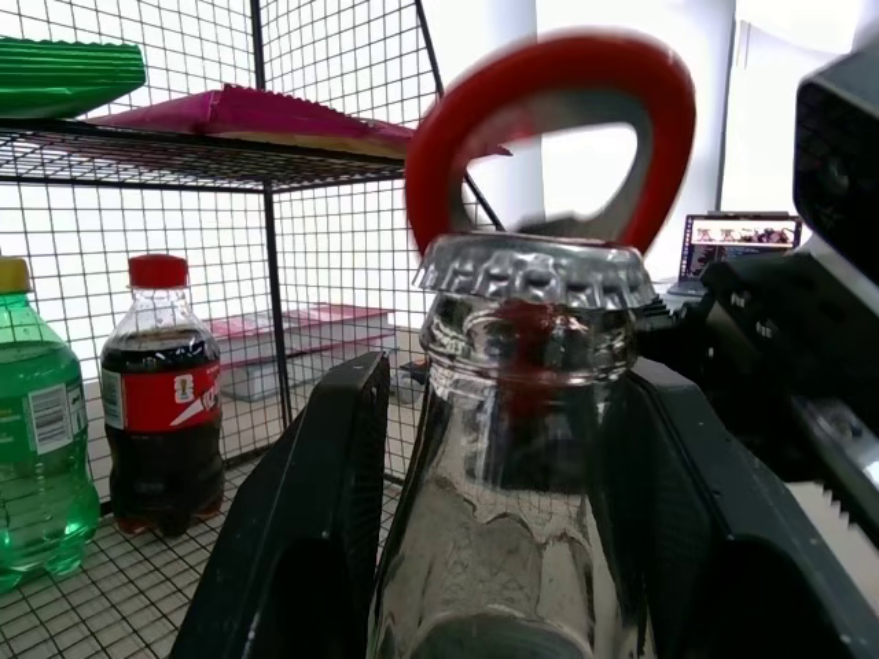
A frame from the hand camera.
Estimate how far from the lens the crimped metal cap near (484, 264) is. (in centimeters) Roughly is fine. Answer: 7 centimeters
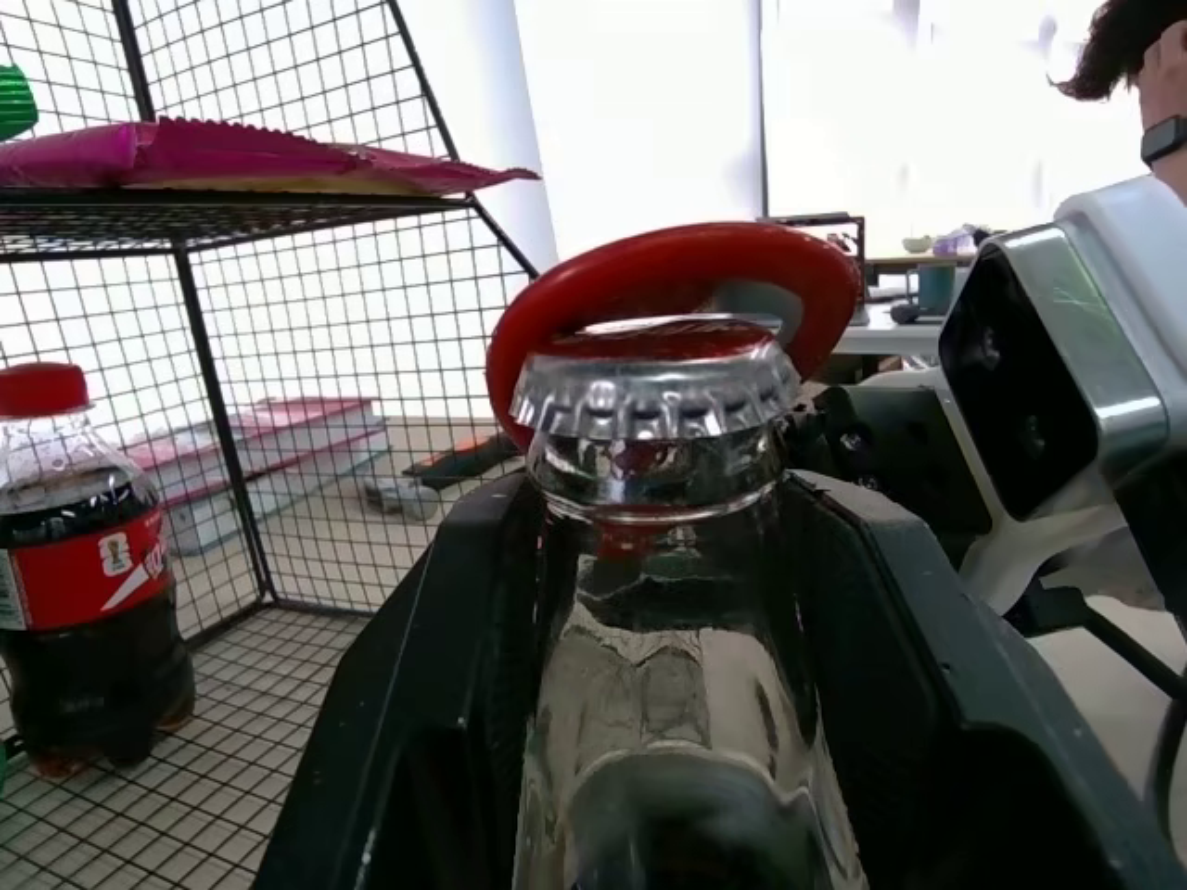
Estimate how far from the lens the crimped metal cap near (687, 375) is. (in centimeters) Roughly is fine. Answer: 8 centimeters
